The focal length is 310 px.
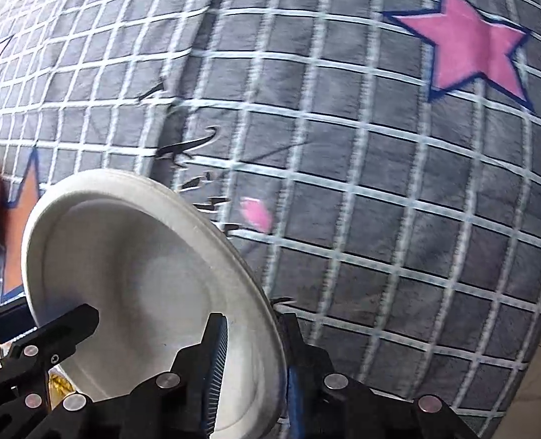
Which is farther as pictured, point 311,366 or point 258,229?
point 258,229

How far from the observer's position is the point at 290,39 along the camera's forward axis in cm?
17.8

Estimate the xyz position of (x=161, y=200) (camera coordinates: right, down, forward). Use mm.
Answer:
(-33, -6, 89)

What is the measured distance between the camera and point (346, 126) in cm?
17.7

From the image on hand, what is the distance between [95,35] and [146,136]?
5.28 inches

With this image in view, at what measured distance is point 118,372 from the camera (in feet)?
0.48

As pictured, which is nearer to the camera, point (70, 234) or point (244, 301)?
point (244, 301)

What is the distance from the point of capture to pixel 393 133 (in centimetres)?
17.3

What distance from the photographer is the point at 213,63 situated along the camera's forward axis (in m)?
0.19

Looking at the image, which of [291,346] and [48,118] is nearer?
[291,346]

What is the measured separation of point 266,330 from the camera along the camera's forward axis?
89 mm

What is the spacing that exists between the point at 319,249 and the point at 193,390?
12.7 centimetres

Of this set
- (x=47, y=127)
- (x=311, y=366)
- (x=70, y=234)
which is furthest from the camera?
(x=47, y=127)

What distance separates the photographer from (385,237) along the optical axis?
17.8cm

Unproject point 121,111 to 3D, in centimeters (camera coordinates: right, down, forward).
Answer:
(-10.8, -8.1, 19.8)

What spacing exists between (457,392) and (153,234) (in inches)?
9.26

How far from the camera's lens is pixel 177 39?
0.621 ft

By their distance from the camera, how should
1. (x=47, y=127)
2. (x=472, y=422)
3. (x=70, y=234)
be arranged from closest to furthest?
1. (x=70, y=234)
2. (x=472, y=422)
3. (x=47, y=127)

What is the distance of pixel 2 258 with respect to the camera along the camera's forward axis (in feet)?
0.78

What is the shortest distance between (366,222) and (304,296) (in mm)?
60

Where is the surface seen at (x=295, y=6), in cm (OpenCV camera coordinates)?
(1.9, -14.6, 17.5)

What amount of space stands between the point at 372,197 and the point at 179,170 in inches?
4.82

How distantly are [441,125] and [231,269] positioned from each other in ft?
0.52
